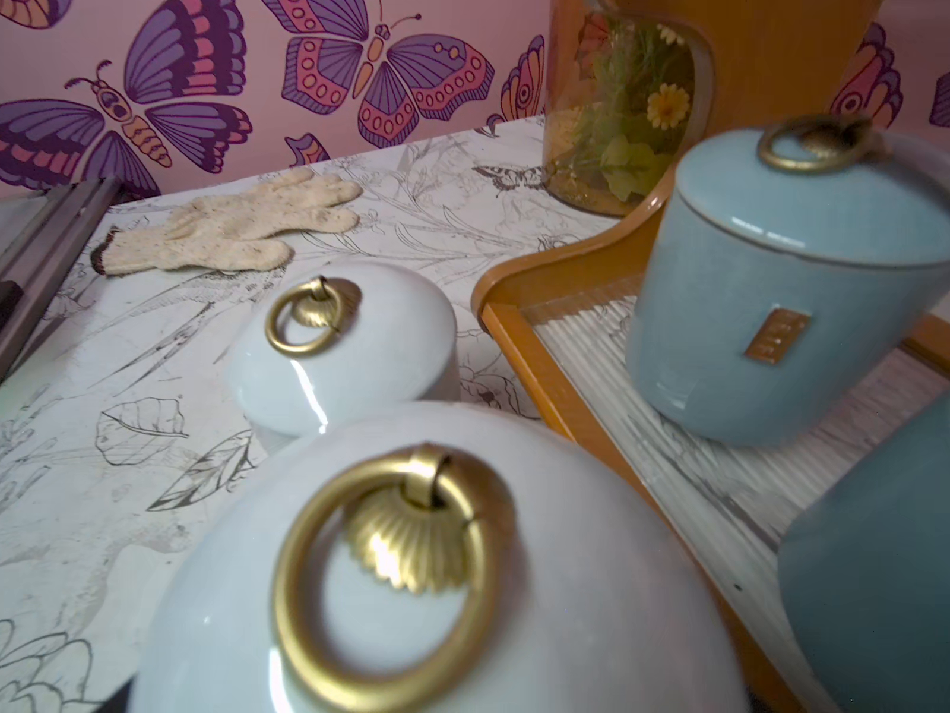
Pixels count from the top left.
**Question:** To hold on to the gold plaque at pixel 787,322 for as long as possible while panning, which way should the camera go, right or left?
**Answer:** right

**Question:** If I want a cropped picture showing the white canister at pixel 347,345 without the blue canister at pixel 826,224, should I cut from the left or right side?
**Answer:** right

**Question:** Trading the positions of the blue canister at pixel 826,224 and the white canister at pixel 347,345, which of them, the blue canister at pixel 826,224 or the white canister at pixel 347,345, moves to the left?
**Answer:** the blue canister

**Question:** Moving the gold plaque the least distance sideways to touch a side border, which border, right or left, would it touch?
**Answer:** right

